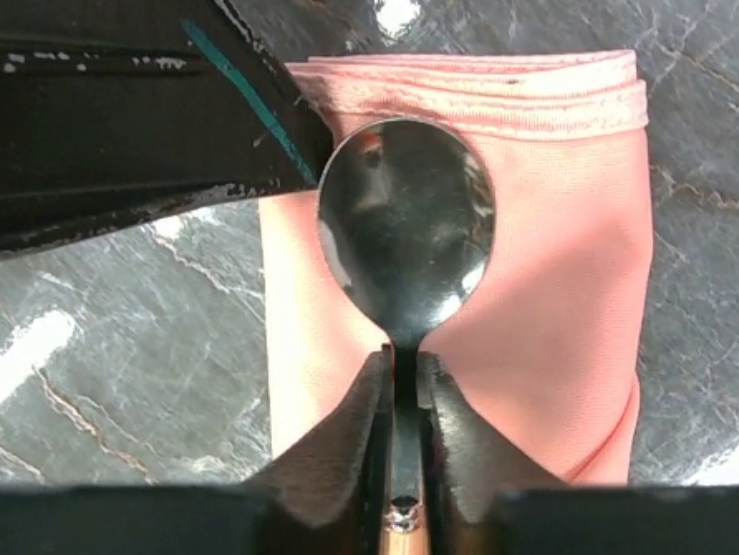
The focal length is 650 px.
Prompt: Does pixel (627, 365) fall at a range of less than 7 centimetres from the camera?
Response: No.

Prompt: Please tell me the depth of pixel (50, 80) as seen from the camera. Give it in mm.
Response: 88 millimetres.

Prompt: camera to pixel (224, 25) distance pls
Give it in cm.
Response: 10.6 centimetres.

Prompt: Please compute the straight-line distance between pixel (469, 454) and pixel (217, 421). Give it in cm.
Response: 10.1 centimetres.

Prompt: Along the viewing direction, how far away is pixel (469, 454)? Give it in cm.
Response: 8.8 centimetres.

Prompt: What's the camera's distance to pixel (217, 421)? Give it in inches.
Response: 6.8 inches.

